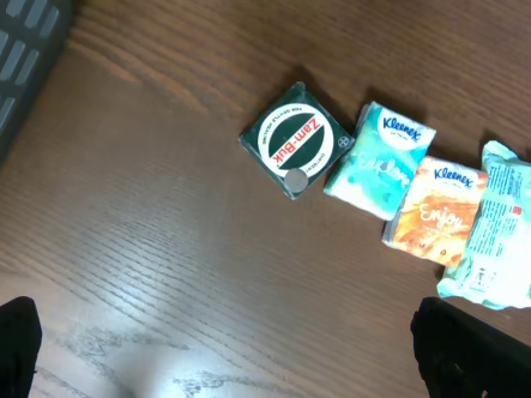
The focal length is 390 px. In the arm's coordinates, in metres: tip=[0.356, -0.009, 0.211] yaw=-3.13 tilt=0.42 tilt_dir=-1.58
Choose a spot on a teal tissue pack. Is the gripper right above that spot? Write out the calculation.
Teal tissue pack: pixel (369, 182)
Going straight down, the gripper lands at: (218, 216)
Offset right in the picture: about 0.109 m
Offset up in the picture: about 0.029 m
Picture right, in the arm's axes = (cos(yaw), sin(yaw)) = (cos(-3.13), sin(-3.13)) = (-1.000, -0.012)
Picture up, in the arm's axes = (-sin(yaw), cos(yaw)) = (0.012, -1.000)
Move = offset right * picture right + offset up * picture up = 0.109 * (-1.000, -0.012) + 0.029 * (0.012, -1.000) = (-0.109, -0.030) m
Goal = tip + move = (0.356, -0.009) + (-0.109, -0.030) = (0.247, -0.039) m
Length of the move = sqrt((-0.109)^2 + (-0.030)^2) = 0.113 m
Lined up (within 0.02 m)? 0.113 >= 0.02, so no
